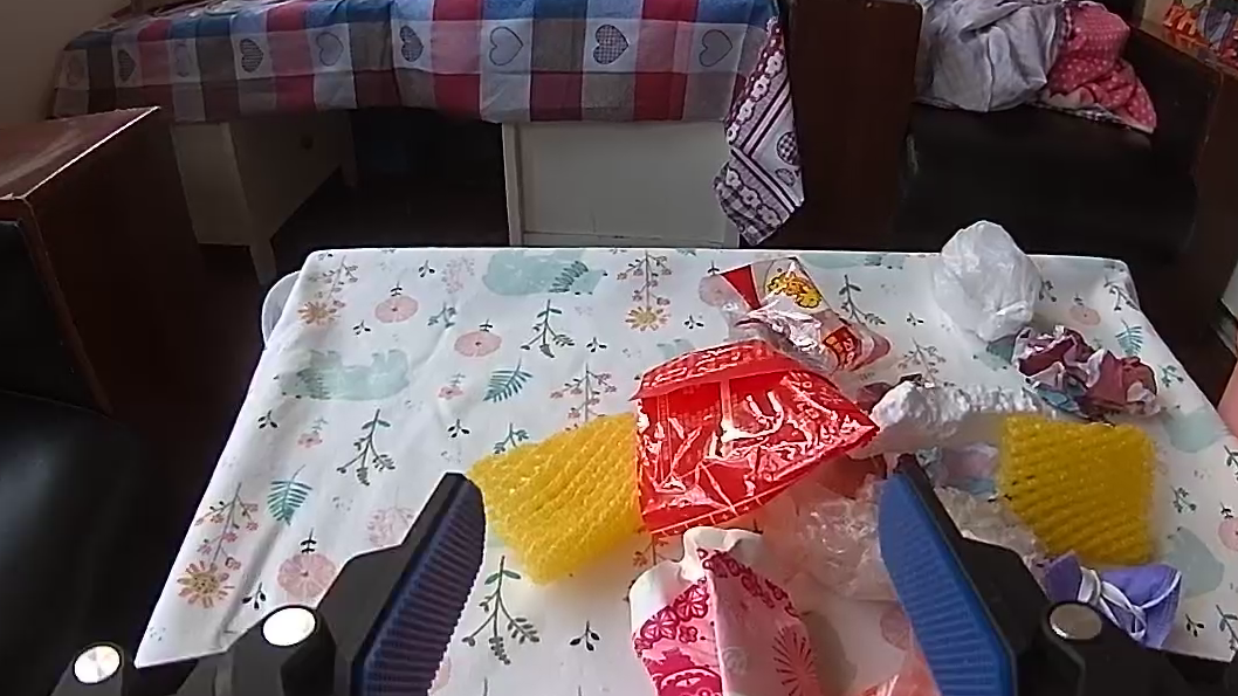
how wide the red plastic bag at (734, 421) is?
3.0 inches
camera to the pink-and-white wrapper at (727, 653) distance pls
7.2 inches
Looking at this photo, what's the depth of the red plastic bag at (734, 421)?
10.0 inches
